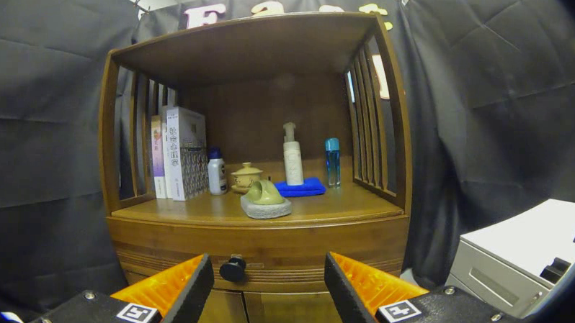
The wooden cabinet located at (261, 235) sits 32.7 cm from the camera.
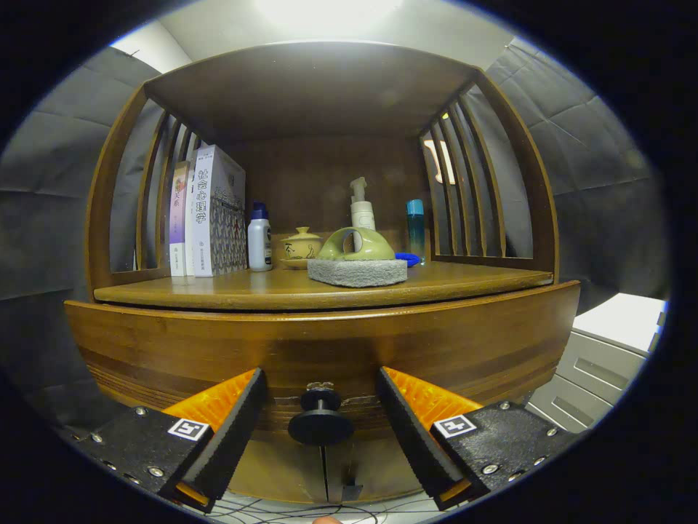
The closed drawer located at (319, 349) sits 14.7 cm from the camera.
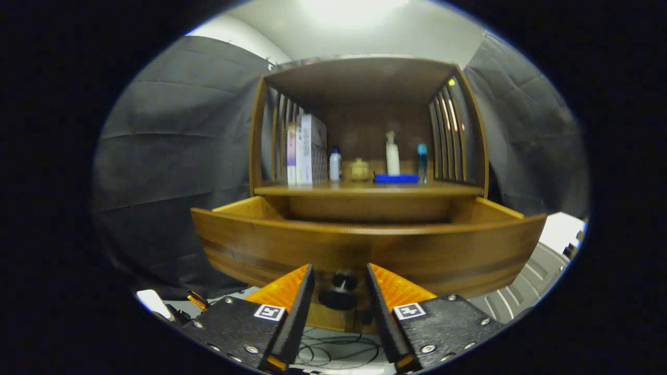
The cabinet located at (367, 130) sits 63.2 cm from the camera.
